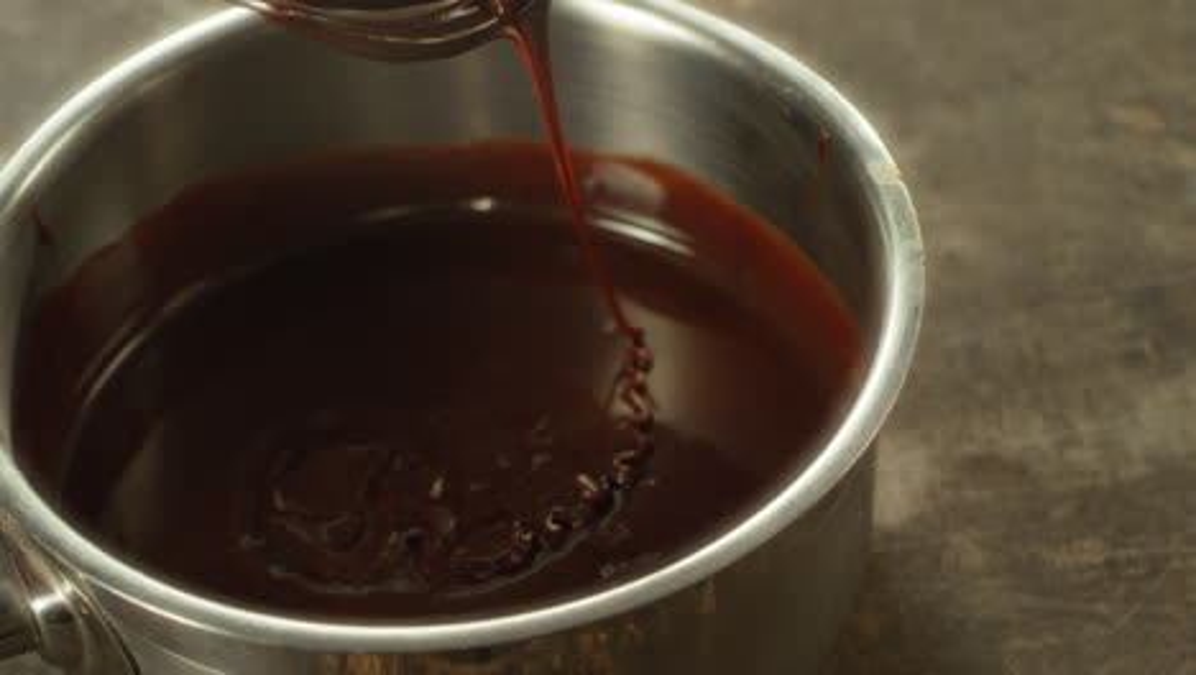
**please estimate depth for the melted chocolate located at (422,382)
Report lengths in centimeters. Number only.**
50.0

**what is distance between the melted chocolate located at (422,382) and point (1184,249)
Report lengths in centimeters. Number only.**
15.2

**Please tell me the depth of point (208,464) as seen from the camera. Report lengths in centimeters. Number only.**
48.7

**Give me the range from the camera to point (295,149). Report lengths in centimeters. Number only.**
53.5

